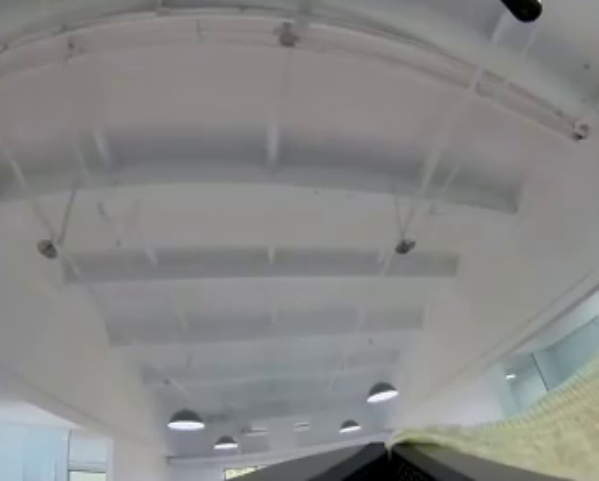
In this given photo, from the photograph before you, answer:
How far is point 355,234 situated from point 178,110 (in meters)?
2.259

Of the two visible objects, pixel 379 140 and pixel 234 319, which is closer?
pixel 379 140

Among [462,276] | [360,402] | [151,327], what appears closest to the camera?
[462,276]

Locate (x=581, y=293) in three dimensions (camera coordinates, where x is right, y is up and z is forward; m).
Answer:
(2.832, -0.413, 1.957)

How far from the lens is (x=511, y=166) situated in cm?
265.4

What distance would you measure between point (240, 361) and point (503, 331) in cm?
456.1

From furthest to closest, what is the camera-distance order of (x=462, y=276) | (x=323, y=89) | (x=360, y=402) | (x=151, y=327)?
1. (x=360, y=402)
2. (x=151, y=327)
3. (x=462, y=276)
4. (x=323, y=89)

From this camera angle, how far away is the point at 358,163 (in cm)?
279.2

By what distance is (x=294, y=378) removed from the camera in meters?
5.704

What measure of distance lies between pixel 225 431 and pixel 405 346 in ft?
16.212

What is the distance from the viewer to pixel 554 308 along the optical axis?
226.9 cm

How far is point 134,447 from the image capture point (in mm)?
4611

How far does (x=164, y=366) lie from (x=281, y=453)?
3.580 m

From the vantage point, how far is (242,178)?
2751mm

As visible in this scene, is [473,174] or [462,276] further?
[462,276]

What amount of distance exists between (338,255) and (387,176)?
1.294 m

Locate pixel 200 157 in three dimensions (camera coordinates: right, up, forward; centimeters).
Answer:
(-91.8, 76.8, 272.5)

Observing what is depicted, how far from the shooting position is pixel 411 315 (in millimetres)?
4873

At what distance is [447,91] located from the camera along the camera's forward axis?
216.8cm

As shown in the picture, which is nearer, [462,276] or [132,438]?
[462,276]

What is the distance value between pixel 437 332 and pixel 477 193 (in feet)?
9.307

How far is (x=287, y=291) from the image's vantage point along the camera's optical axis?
420.6 centimetres

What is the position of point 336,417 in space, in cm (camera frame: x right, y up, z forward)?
(74.4, -449.4, 635.6)
